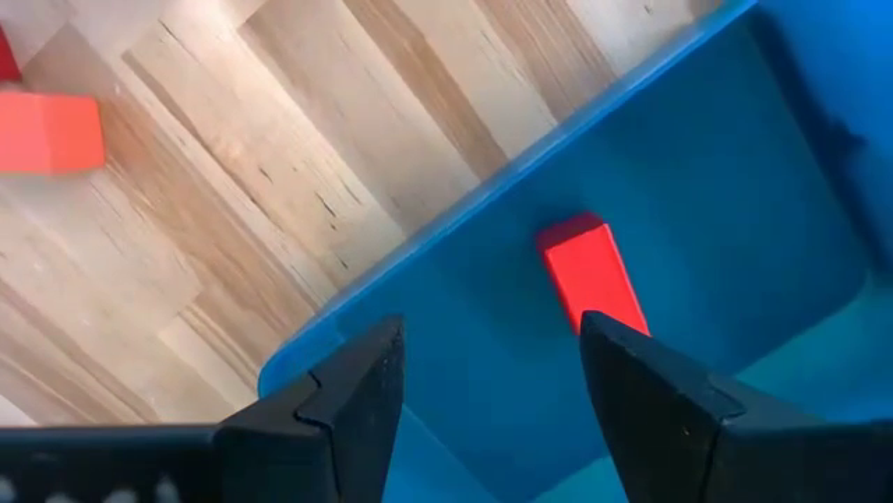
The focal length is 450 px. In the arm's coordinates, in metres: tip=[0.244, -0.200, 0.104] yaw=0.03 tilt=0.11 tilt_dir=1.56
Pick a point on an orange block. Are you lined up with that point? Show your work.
Orange block: at (50, 132)
Where the gripper would land: (476, 233)
Offset right in the image ≈ -0.168 m
Offset up in the image ≈ 0.047 m
Image right, in the arm's axes = (cos(yaw), sin(yaw)) = (cos(0.03), sin(0.03)) = (1.000, 0.030)
Image up, in the arm's axes = (-sin(yaw), cos(yaw)) = (-0.030, 1.000)
Move = offset right × image right + offset up × image up = -0.168 × (1.000, 0.030) + 0.047 × (-0.030, 1.000) = (-0.169, 0.042) m
Goal = tip + move = (0.244, -0.200) + (-0.169, 0.042) = (0.075, -0.158) m
Length of the move = √((-0.169)² + 0.042²) = 0.174 m
Lined up (within 0.02 m)? 0.174 ≥ 0.02, so no
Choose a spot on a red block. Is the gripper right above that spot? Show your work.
Red block: at (578, 246)
Where the gripper would land: (476, 233)
Offset right in the image ≈ 0.042 m
Offset up in the image ≈ 0.000 m
Image right, in the arm's axes = (cos(yaw), sin(yaw)) = (cos(0.03), sin(0.03)) = (1.000, 0.030)
Image up, in the arm's axes = (-sin(yaw), cos(yaw)) = (-0.030, 1.000)
Move = offset right × image right + offset up × image up = 0.042 × (1.000, 0.030) + 0.000 × (-0.030, 1.000) = (0.042, 0.001) m
Goal = tip + move = (0.244, -0.200) + (0.042, 0.001) = (0.286, -0.199) m
Length of the move = √(0.042² + 0.001²) = 0.042 m
Lined up (within 0.02 m)? 0.042 ≥ 0.02, so no
